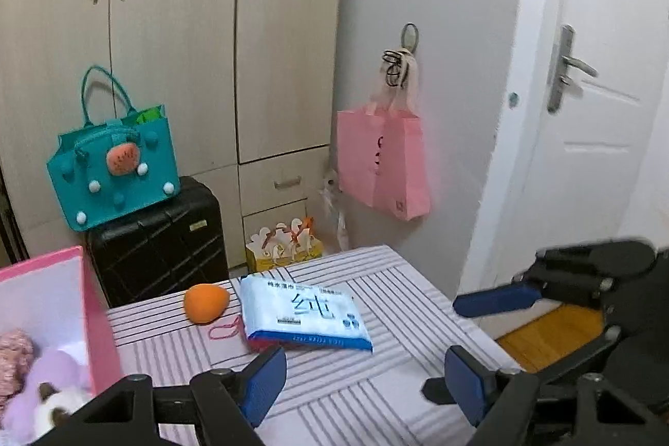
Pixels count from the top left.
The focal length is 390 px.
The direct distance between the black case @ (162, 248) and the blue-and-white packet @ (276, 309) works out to 25 inches.
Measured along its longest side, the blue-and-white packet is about 5 inches.
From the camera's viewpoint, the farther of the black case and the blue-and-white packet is the black case.
